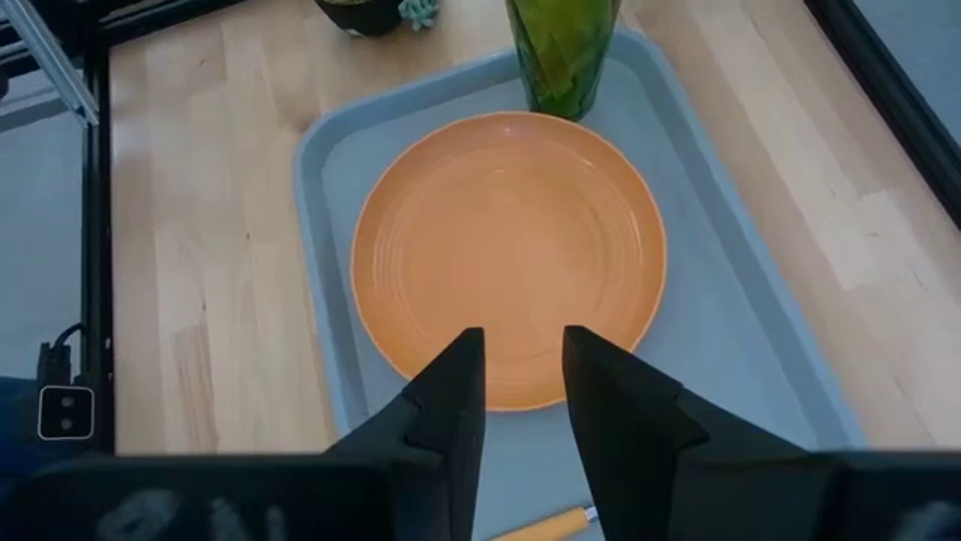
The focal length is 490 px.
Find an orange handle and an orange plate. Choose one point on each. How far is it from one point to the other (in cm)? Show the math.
Orange handle: at (565, 519), depth ≈ 34.3 cm
Orange plate: at (512, 245), depth ≈ 41.1 cm
Gap across the image ≈ 19.9 cm
Depth gap = 41.1 − 34.3 = 6.8 cm
Total distance = √(gap across the image² + depth gap²) = √(19.9² + 6.8²) = 21.0 cm
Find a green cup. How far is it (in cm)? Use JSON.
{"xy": [562, 29], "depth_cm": 33.4}
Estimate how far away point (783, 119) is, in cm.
42.2
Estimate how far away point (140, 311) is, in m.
0.458
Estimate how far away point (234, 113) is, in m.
0.513
